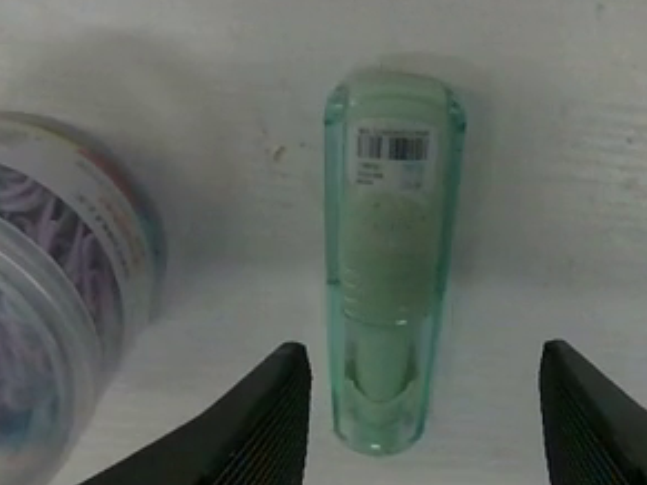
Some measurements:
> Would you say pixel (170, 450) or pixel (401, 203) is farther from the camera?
pixel (401, 203)
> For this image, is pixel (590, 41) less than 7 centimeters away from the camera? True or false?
false
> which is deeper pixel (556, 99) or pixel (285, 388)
pixel (556, 99)
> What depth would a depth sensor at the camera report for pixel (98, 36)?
17.5 centimeters
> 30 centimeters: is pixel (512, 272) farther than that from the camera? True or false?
false
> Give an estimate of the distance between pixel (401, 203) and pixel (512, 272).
3.3 centimeters
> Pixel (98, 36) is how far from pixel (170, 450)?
10.1 centimeters
